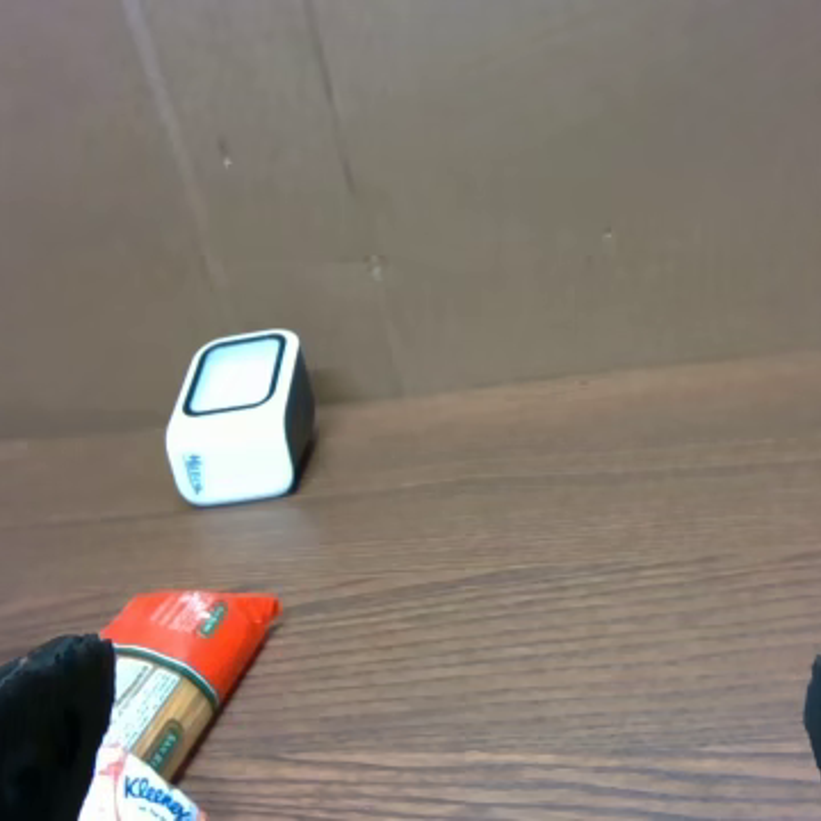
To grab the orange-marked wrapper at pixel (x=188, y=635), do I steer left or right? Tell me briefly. I'm going with left.
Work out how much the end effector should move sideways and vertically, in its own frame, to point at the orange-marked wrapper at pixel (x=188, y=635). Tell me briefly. Shift 133mm left and 178mm down.
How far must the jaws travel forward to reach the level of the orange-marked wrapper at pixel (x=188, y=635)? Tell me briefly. 207mm from the fingertips.
